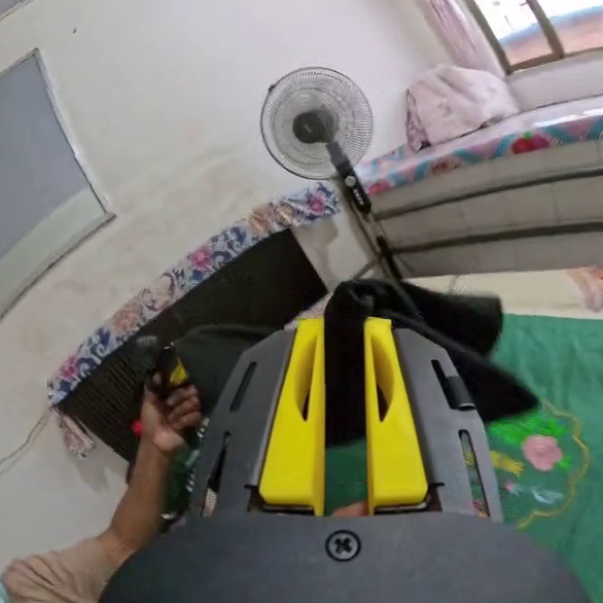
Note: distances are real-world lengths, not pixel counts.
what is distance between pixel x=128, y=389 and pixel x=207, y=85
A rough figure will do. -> Just about 1.6 m.
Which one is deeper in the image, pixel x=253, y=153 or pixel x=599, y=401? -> I'd go with pixel x=253, y=153.
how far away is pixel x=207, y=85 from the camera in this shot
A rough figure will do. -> It's roughly 1.4 m from the lens.
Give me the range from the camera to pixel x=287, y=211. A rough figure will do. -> Roughly 1.5 m.
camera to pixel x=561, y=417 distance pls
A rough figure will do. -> Its depth is about 0.3 m.
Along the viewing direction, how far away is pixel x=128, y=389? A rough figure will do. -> Its depth is about 1.2 m.
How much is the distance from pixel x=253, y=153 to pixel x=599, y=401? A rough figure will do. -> Somewhere around 1.8 m.
